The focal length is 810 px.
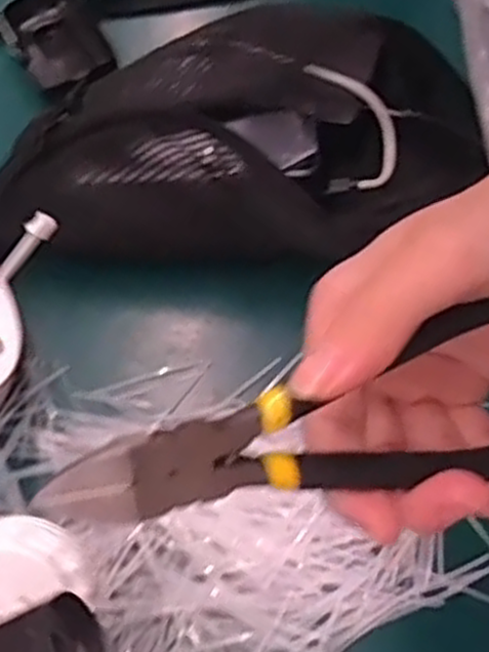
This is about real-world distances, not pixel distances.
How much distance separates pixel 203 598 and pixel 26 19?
1.296ft

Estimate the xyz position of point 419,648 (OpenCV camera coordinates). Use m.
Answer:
(0.069, 0.127, 0.319)

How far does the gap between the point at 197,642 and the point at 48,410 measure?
12.9 cm

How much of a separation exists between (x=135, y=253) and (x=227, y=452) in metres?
0.247

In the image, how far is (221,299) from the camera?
1.407 feet

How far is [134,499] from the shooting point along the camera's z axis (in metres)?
0.186

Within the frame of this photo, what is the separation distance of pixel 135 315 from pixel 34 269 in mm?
58

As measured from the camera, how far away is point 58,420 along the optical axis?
0.380 metres

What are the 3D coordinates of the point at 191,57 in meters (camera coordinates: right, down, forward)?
(-0.033, -0.165, 0.496)

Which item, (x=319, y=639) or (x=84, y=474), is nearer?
(x=84, y=474)

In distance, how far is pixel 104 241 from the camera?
16.58 inches

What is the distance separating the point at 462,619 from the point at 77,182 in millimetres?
267

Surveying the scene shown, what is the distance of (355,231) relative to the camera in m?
0.386

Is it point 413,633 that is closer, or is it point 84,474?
point 84,474

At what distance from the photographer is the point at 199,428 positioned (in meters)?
0.191

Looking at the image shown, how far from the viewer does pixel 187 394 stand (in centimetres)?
38.7

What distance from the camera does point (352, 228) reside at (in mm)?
387

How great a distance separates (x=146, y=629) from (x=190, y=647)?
0.74 inches

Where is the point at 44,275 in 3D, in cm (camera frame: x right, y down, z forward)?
(-10.5, -2.7, 43.1)

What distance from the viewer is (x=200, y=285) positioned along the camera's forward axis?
42.7 centimetres
